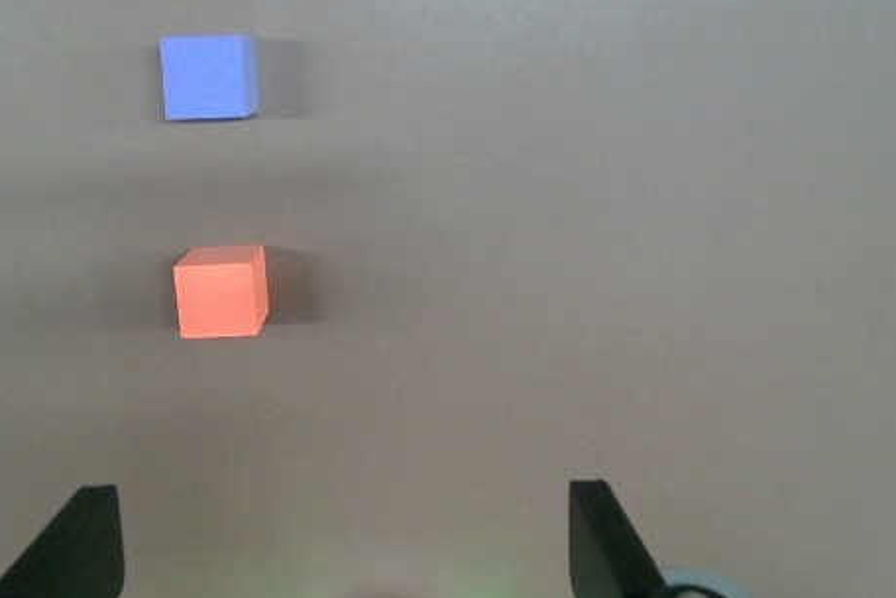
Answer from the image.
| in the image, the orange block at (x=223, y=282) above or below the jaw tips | above |
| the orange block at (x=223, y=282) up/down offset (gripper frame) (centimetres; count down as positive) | 4.1 |
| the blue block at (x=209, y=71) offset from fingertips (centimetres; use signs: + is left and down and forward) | 12.2, -12.0, 41.2 |
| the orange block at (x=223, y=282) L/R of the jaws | left |
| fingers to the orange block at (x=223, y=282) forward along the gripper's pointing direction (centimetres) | 43.0 |
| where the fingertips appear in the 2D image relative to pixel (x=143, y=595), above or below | above |
